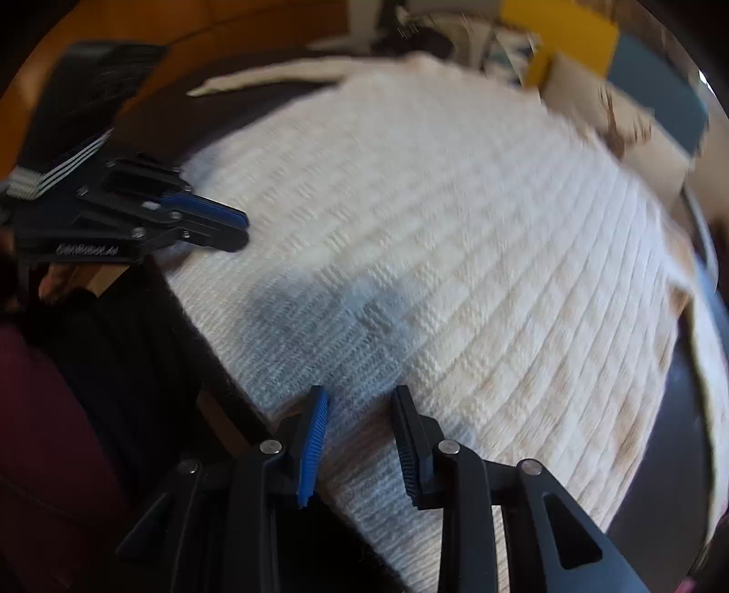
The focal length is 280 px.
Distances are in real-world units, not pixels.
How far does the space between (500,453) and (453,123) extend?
0.983 ft

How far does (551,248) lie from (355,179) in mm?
153

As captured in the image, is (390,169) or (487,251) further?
(390,169)

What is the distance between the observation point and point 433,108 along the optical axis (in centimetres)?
24.5

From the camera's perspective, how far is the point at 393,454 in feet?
0.39

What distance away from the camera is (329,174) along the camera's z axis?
18.0cm

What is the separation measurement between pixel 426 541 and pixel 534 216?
0.756 feet

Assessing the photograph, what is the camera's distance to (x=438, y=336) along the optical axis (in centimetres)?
13.7

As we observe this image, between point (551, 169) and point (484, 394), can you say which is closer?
point (484, 394)

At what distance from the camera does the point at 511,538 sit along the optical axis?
49mm

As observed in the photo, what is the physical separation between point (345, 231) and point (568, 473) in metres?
0.20

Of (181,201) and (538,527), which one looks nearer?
(538,527)

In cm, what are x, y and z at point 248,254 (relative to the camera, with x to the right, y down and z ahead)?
(-6.5, -3.8, 15.3)

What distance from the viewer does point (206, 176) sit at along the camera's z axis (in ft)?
0.57

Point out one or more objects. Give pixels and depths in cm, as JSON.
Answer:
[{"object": "cream ribbed sweater", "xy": [456, 228], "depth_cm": 16.7}]

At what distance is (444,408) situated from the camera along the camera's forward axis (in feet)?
0.41

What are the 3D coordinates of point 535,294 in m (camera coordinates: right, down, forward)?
(0.111, -0.016, 0.152)

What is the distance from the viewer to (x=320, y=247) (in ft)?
0.51
